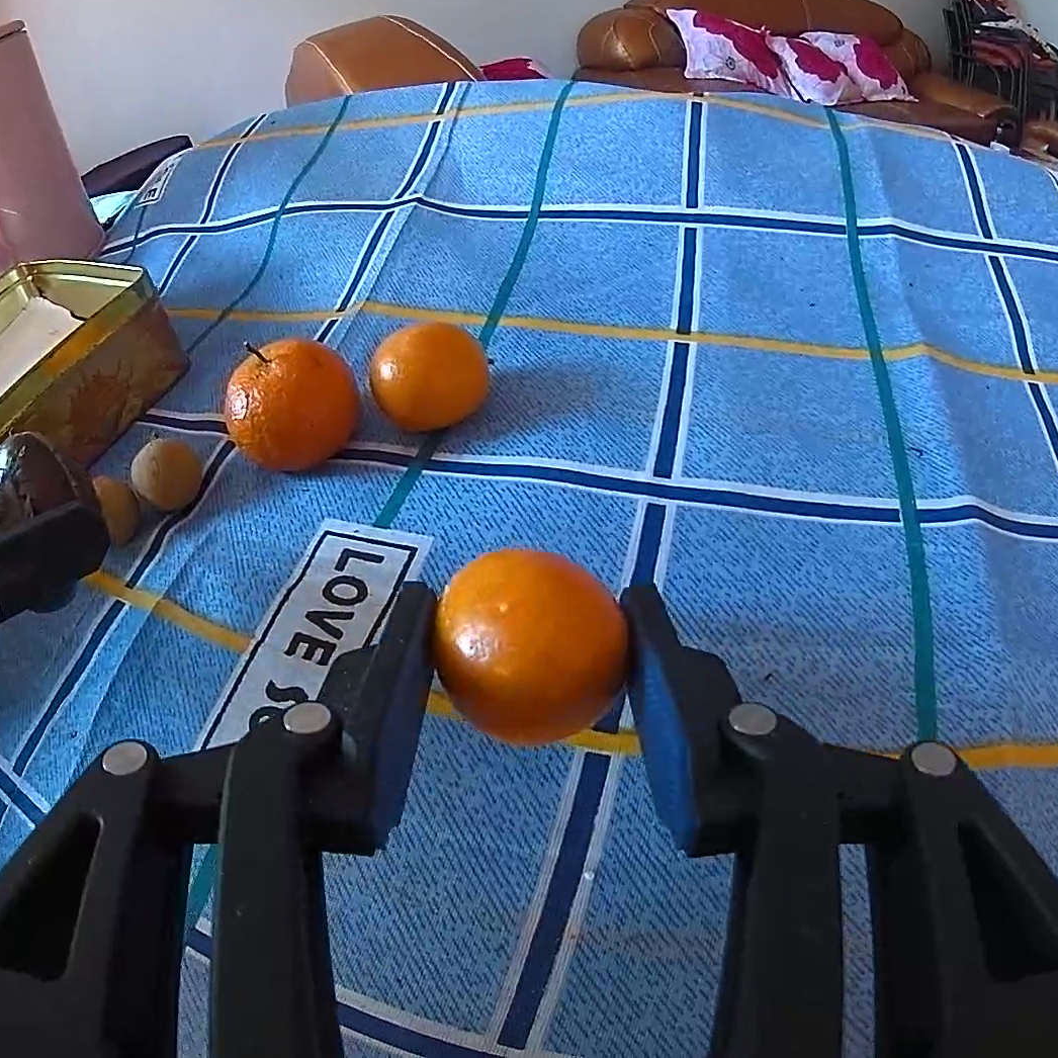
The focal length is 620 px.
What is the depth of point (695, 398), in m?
0.208
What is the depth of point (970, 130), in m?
2.032
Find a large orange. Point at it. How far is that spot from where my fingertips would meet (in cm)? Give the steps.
Where the fingertips would meet: at (527, 610), depth ≈ 12.9 cm
Large orange: at (529, 639), depth ≈ 9.4 cm
Forward = object depth - fingertip depth = 9.4 - 12.9 = -3.5 cm
Right of the fingertips ≈ 0.0 cm
Down from the fingertips ≈ -0.5 cm
Total distance = sqrt(forward^2 + right^2 + down^2) = sqrt((-3.5)^2 + 0.0^2 + (-0.5)^2) = 3.5 cm
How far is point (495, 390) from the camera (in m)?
0.224
